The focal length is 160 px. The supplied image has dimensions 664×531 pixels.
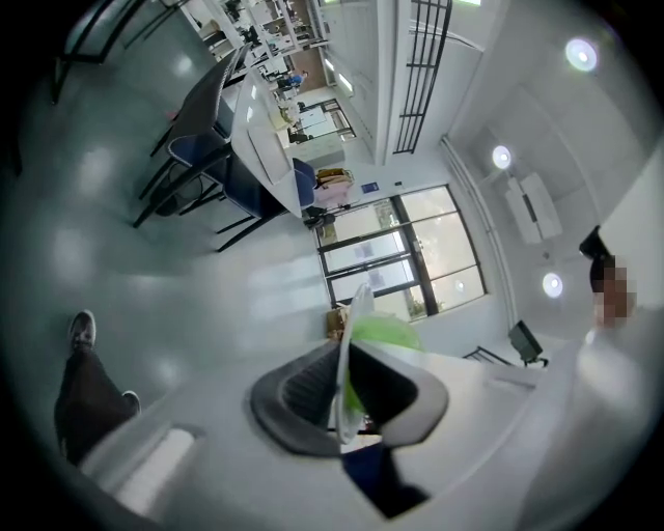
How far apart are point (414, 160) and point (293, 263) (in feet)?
15.78

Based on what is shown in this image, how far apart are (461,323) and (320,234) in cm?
472.1

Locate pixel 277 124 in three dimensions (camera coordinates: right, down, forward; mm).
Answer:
(-419, -949, 815)

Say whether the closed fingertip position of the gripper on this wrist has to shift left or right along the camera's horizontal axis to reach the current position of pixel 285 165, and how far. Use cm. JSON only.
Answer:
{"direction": "left", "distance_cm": 33.9}

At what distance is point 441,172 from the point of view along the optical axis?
158.97 inches

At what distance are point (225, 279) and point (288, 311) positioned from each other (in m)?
1.10

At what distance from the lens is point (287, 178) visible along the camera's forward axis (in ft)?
2.94

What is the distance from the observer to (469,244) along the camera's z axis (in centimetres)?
394.5

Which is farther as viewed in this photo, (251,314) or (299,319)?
(299,319)

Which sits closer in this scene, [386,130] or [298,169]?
[298,169]

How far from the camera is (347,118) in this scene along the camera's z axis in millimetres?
4371

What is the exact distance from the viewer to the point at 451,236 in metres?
4.04

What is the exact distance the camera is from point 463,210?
3.94 meters

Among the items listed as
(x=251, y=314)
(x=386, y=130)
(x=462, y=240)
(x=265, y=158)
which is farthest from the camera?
(x=462, y=240)

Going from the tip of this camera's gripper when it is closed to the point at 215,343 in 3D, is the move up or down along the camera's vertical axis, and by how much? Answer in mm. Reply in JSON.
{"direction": "down", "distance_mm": 490}

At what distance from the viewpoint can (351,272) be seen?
4429 mm

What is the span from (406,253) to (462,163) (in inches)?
126.63

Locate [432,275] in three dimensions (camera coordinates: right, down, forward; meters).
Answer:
(2.623, 0.326, 4.032)

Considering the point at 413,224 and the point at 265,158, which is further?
the point at 413,224

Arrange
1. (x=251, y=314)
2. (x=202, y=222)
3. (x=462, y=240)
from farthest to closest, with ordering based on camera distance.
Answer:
(x=462, y=240) → (x=251, y=314) → (x=202, y=222)

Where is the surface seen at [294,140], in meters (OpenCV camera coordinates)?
(-1.436, -3.948, 4.127)

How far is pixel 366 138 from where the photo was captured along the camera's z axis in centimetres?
430.3

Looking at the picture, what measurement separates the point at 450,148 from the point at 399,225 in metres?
2.96

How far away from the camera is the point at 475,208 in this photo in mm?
3463

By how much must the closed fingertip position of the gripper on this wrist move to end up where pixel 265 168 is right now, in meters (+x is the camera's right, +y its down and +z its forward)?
(-0.329, -0.469, 0.470)

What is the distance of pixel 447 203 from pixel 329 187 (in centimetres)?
365.9

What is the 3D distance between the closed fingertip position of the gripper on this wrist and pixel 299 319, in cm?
239.7
